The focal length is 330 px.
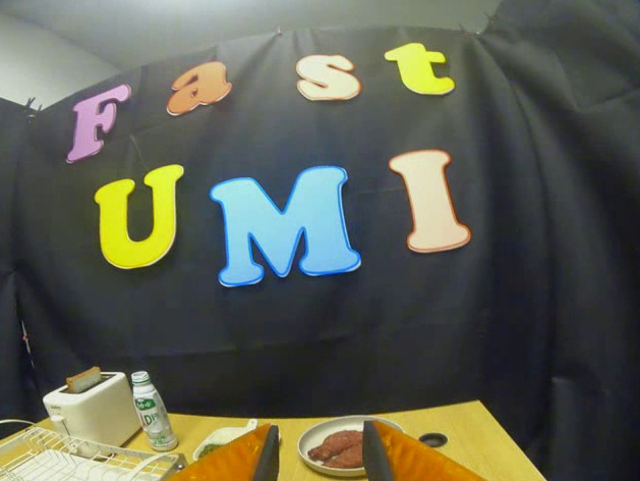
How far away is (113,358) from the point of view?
0.771m

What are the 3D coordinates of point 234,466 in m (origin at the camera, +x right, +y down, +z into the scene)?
(-0.031, 0.090, 0.089)

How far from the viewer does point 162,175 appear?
0.854m

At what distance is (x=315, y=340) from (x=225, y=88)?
0.874 m

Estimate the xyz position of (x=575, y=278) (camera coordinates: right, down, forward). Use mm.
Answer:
(610, 71, 623)

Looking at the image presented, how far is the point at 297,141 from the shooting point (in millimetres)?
848

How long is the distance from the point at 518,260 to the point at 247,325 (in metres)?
0.703

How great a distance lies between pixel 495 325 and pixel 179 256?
829 mm

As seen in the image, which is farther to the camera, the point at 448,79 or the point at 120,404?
the point at 448,79

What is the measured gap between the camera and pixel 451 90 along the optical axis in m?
0.857

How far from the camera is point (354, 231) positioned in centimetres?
79.8

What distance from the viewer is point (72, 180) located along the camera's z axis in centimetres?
87.5

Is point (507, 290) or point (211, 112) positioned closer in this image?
point (507, 290)

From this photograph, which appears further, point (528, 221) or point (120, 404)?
point (528, 221)

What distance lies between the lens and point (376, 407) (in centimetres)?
72.1

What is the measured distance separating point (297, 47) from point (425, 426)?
1240mm

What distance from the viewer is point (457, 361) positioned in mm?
727

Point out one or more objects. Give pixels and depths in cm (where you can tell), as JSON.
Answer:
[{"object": "white wire dish rack", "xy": [63, 472]}, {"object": "bench", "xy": [465, 445], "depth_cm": 43.9}]
